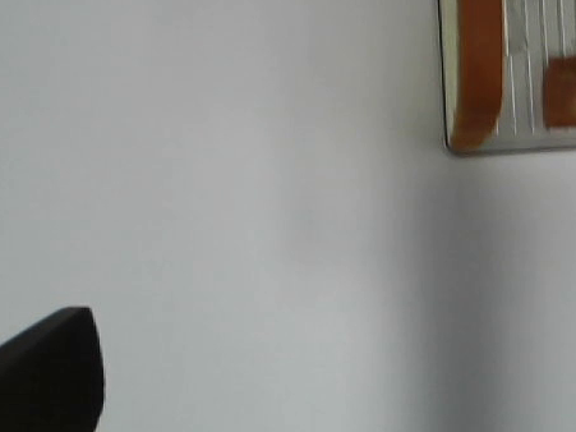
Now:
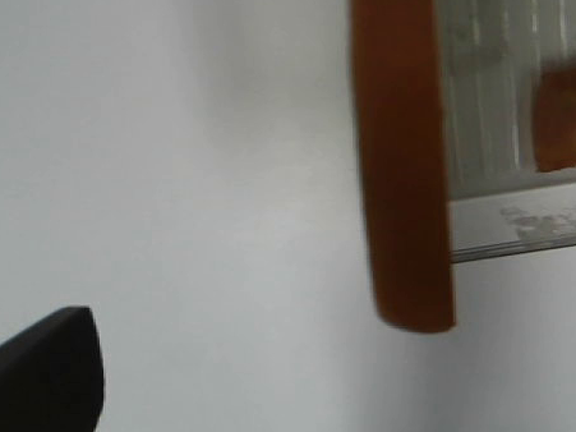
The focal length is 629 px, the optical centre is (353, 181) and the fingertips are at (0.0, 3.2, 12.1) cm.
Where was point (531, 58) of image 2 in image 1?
[542, 52]
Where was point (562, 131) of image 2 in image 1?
[563, 100]
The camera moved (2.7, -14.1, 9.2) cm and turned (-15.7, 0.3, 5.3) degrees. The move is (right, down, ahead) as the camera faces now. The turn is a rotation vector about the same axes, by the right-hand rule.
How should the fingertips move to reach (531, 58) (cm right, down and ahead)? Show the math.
Match in image 1: (542, 52)
Lens distortion: small
Corrected for the turn = (542, 52) rotated by (15.7, -0.3, -5.3) degrees = (536, -162)
Disparity in y = -162 - 58 = -220 px
Pixels from centre = -162 - 181 = -343 px
Depth = (focal length * move down - pixels from centre * move ahead) / disparity = (629 * (-14.1) - (-343) * 9.2) / (-220) = (-8868.9 - (-3155.6)) / (-220) = -5713.3 / (-220) = 26.0 cm
Right of the camera = (x - centre x) * depth / focal length = (531 - 353) * 26.0 / 629 = 7.4 cm
Down from the camera = (y - centre y) * depth / focal length = (58 - 181) * 26.0 / 629 = -5.1 cm
From the fingertips = (right, down, depth) - fingertips = (7.4, -5.1, 26.0) - (0.0, 3.2, 12.1) = (7.4, -8.3, 13.9) cm
Would closing now pinch that exact spot? no
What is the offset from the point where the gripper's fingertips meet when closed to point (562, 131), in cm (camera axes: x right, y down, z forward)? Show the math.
Match in image 1: (563, 100)
Lens distortion: small
Corrected for the turn = (563, 100) rotated by (15.7, -0.3, -5.3) degrees = (559, -107)
Disparity in y = -107 - 131 = -238 px
Pixels from centre = -107 - 181 = -288 px
Depth = (focal length * move down - pixels from centre * move ahead) / disparity = (629 * (-14.1) - (-288) * 9.2) / (-238) = (-8868.9 - (-2649.6)) / (-238) = -6219.3 / (-238) = 26.1 cm
Right of the camera = (x - centre x) * depth / focal length = (562 - 353) * 26.1 / 629 = 8.7 cm
Down from the camera = (y - centre y) * depth / focal length = (131 - 181) * 26.1 / 629 = -2.1 cm
From the fingertips = (right, down, depth) - fingertips = (8.7, -2.1, 26.1) - (0.0, 3.2, 12.1) = (8.7, -5.3, 14.0) cm
Would closing now pinch that exact spot? no
